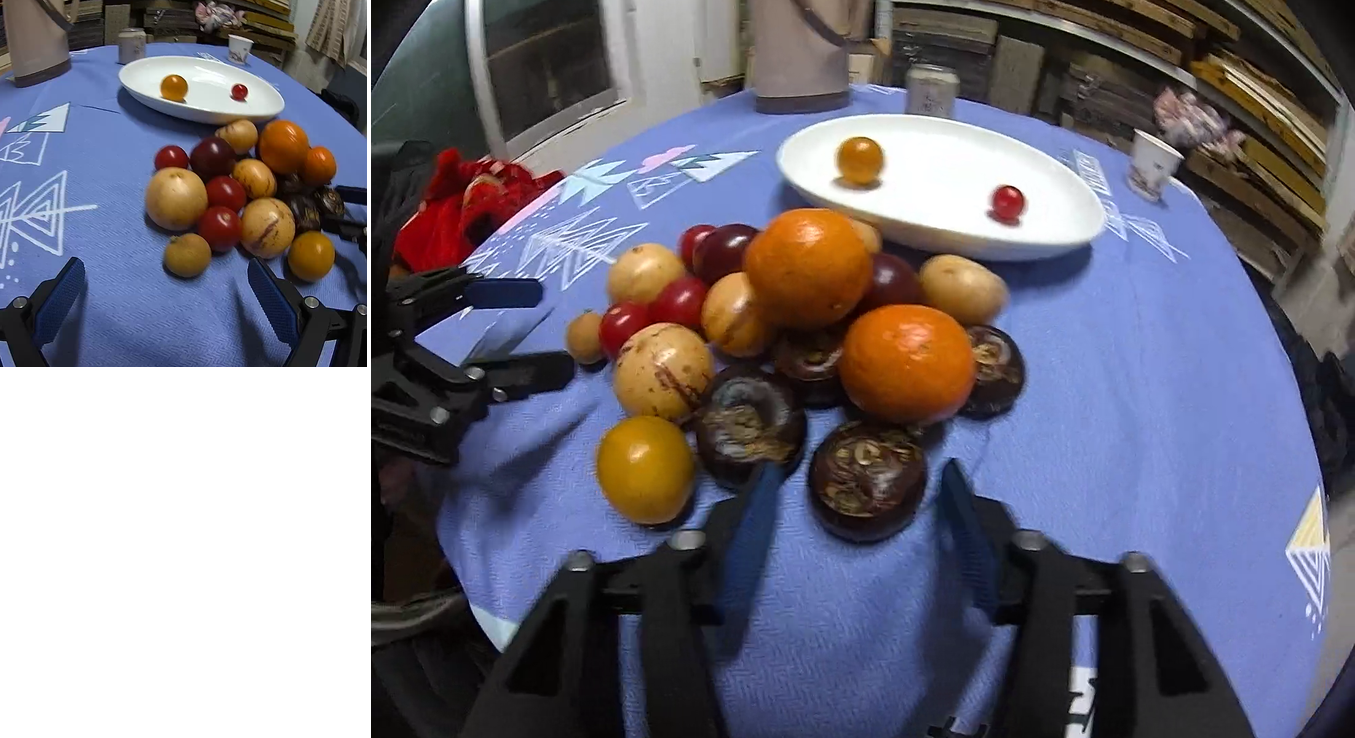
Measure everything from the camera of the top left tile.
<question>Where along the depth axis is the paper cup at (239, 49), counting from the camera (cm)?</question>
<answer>Depth: 45.3 cm.</answer>
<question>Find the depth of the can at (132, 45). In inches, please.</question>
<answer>14.3 in, roughly.</answer>
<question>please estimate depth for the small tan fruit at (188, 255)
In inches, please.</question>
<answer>It's 4.7 in away.</answer>
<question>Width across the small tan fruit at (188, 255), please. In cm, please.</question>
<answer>Probably around 2.8 cm.</answer>
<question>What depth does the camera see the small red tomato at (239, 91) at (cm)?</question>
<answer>About 28.1 cm.</answer>
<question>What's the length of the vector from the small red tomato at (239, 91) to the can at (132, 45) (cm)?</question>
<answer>Roughly 26.8 cm in a straight line.</answer>
